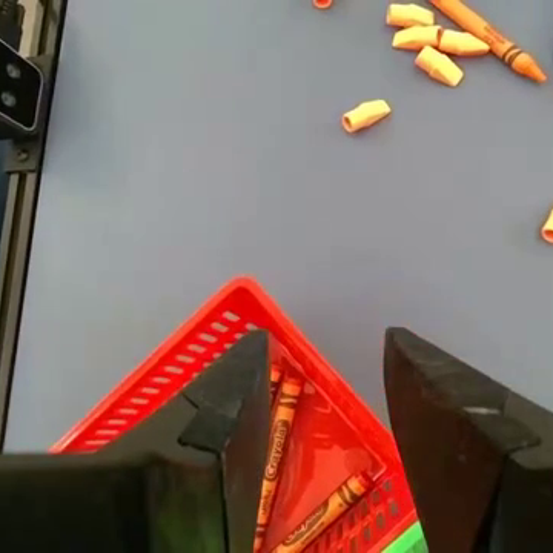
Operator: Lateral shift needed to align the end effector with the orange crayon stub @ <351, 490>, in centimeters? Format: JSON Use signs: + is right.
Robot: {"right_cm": 2.2}
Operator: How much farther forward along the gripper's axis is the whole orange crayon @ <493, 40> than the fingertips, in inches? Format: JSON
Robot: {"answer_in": 7.2}
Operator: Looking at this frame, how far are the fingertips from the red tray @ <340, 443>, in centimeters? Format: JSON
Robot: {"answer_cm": 14.2}
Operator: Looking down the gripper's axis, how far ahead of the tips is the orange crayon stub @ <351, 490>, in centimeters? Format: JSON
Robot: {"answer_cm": 8.1}
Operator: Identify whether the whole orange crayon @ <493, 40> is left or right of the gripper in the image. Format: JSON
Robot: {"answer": "right"}
